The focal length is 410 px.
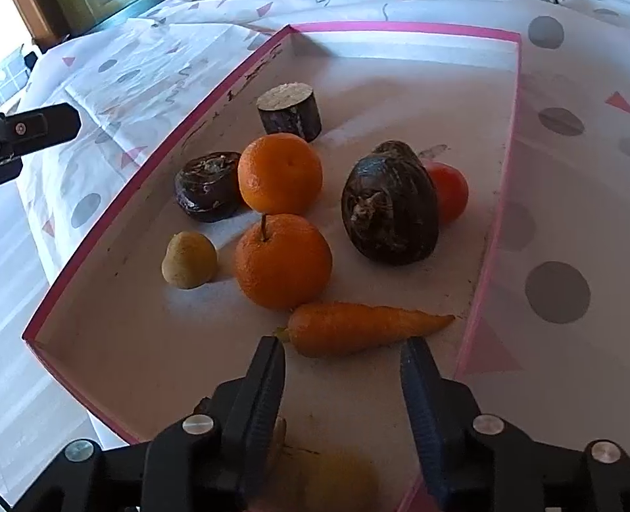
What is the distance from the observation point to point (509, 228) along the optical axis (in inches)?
6.64

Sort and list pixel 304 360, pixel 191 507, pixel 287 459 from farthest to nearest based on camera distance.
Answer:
pixel 304 360 → pixel 287 459 → pixel 191 507

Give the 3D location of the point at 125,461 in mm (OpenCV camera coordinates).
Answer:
(-40, 43, 70)

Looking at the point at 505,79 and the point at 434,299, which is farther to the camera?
the point at 505,79

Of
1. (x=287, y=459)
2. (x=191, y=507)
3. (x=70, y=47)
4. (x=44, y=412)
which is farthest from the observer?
(x=44, y=412)

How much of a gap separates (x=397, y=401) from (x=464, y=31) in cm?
23.9

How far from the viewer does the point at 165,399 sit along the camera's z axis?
0.517 feet

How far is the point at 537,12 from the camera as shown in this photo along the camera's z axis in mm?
246

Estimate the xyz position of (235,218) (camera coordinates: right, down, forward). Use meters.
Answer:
(-0.042, -0.019, 0.209)

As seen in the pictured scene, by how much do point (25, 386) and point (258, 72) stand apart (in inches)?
39.87

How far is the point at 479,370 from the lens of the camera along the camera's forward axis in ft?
0.448

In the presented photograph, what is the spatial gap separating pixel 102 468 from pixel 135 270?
0.503ft

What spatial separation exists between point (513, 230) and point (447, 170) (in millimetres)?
42

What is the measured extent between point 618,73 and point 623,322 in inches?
8.37

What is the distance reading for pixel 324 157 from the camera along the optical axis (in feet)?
0.725

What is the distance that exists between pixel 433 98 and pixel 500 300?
0.467 ft

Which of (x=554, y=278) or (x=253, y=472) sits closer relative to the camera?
(x=253, y=472)

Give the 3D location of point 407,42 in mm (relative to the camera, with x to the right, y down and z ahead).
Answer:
(65, -153, 257)

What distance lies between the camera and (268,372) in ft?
0.324

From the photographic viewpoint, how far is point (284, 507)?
0.122 m

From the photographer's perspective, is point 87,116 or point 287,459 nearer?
point 287,459

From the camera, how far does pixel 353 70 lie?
272 millimetres

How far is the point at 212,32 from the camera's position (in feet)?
1.309
